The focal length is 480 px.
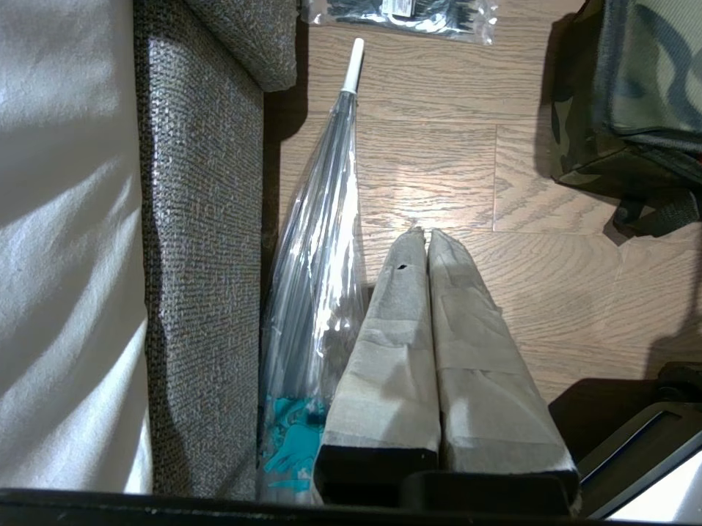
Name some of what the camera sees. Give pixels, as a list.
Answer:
- clear umbrella (320, 271)

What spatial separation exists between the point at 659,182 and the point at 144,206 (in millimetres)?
492

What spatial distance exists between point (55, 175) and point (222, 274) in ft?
0.58

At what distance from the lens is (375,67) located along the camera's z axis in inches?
23.29

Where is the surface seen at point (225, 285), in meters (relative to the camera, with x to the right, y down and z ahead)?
(-0.098, 0.018, 0.376)

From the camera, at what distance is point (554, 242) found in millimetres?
569

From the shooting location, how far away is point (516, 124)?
57.5cm

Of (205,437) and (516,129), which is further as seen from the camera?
(516,129)

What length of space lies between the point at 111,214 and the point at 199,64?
0.13 m

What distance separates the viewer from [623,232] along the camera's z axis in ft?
1.84

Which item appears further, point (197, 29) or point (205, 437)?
point (205, 437)

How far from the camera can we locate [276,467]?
50.5cm

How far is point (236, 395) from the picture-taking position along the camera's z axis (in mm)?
411

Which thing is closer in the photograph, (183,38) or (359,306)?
(183,38)

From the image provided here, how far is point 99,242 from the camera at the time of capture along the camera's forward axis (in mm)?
228

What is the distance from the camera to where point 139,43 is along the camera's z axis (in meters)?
0.28

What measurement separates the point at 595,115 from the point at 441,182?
0.19m

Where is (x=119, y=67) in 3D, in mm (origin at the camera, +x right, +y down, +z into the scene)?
(-118, -100, 250)
